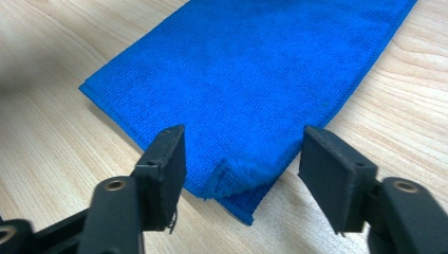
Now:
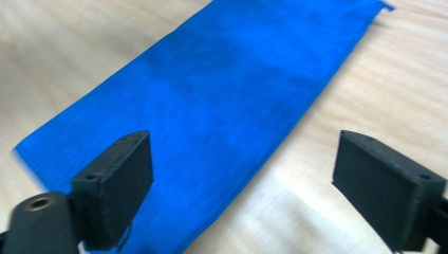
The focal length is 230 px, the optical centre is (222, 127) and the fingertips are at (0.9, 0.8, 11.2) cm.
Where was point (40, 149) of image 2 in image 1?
[108, 87]
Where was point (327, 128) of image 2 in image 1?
[409, 60]
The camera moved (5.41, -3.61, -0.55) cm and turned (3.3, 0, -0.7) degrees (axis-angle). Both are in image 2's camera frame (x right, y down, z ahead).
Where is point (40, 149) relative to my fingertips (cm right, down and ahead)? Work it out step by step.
Match in image 1: (108, 87)
Lens distortion: small
With the camera's turn undone = (108, 87) rotated by (-3.3, 0, 0.7) degrees = (109, 99)
Disparity in x = 109 − 40 = 69 px
Pixels from centre = 109 − 222 = -113 px
Depth = (focal length × move right − pixels from centre × move ahead) / disparity = (230 × 5.41 − (-113) × (-0.55)) / 69 = (1244.3 − 62.15) / 69 = 1182.15 / 69 = 17.1 cm
Right of the camera ≈ -13.7 cm
Down from the camera ≈ 1.7 cm
From the fingertips = (right, down, depth) − fingertips = (-13.7, 1.7, 17.1) − (0.9, 0.8, 11.2) = (-14.6, 0.9, 5.9) cm
Between the fingers? no
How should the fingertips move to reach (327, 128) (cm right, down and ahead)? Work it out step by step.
Match in image 1: (409, 60)
Lens distortion: small
With the camera's turn undone = (409, 60) rotated by (-3.3, 0, 0.7) degrees = (407, 76)
Disparity in x = 407 − 327 = 80 px
Pixels from centre = 407 − 222 = 185 px
Depth = (focal length × move right − pixels from centre × move ahead) / disparity = (230 × 5.41 − 185 × (-0.55)) / 80 = (1244.3 − (-101.75)) / 80 = 1346.05 / 80 = 16.8 cm
Right of the camera = (x − centre x) × depth / focal length = (327 − 222) × 16.8 / 230 = 7.7 cm
Down from the camera = (y − centre y) × depth / focal length = (128 − 127) × 16.8 / 230 = 0.1 cm
From the fingertips = (right, down, depth) − fingertips = (7.7, 0.1, 16.8) − (0.9, 0.8, 11.2) = (6.8, -0.7, 5.6) cm
Between the fingers? no
